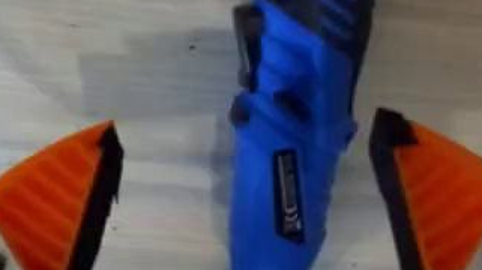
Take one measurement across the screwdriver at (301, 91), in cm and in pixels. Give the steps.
Actual size ≈ 4.6 cm
Opposite edges: (241, 86), (353, 96)
Apparent size = √((353 − 241)² + (96 − 86)²) = 112 px
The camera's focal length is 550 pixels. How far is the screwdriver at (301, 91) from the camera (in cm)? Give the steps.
Depth = focal length × actual size / apparent size = 550 × 4.6 / 112 = 22.6 cm
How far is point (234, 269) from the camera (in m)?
0.273
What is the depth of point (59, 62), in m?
0.244
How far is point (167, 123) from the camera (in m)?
0.263
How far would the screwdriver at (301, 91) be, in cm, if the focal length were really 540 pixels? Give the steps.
Depth = focal length × actual size / apparent size = 540 × 4.6 / 112 = 22.2 cm
